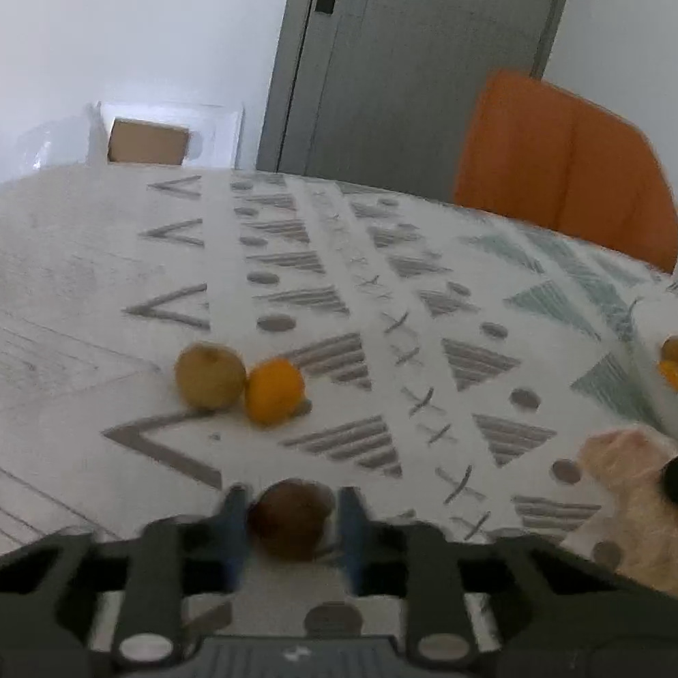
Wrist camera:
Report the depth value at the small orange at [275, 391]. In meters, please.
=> It's roughly 0.198 meters from the lens.
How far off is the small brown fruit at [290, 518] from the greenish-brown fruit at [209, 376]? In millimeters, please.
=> Around 75 millimeters, point to point.
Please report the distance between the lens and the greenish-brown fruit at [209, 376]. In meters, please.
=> The camera is 0.194 meters from the greenish-brown fruit at [209, 376].
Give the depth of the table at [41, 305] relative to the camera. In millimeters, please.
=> It's 233 millimeters away.
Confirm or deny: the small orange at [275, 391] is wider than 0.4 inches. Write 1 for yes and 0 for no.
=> 1
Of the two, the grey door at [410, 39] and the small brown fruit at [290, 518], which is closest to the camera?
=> The small brown fruit, by the look of it.
